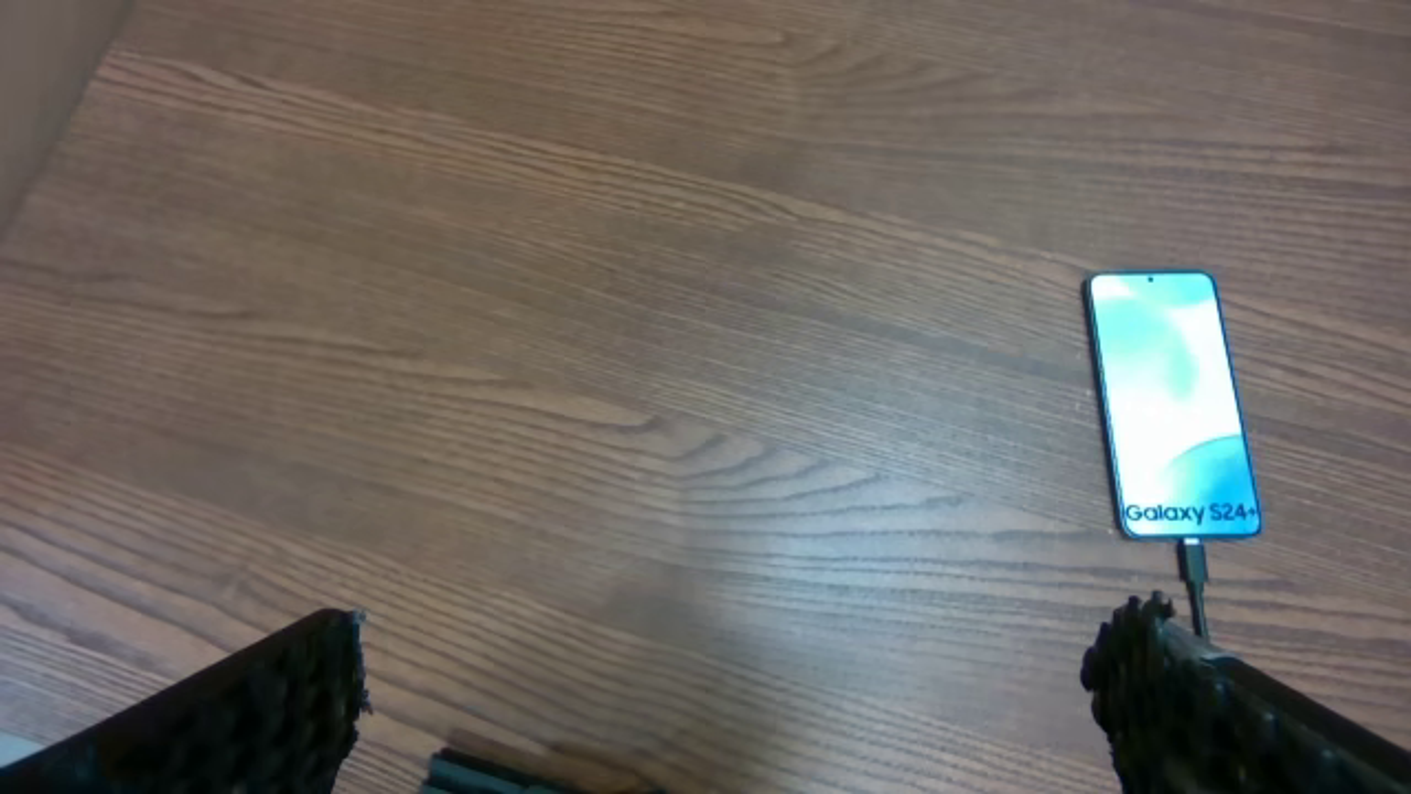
What does the phone at (1178, 448) measure across?
A: 78 mm
B: 131 mm
A
What does the phone at (1178, 448) measure lengthwise?
A: 155 mm
B: 109 mm
A
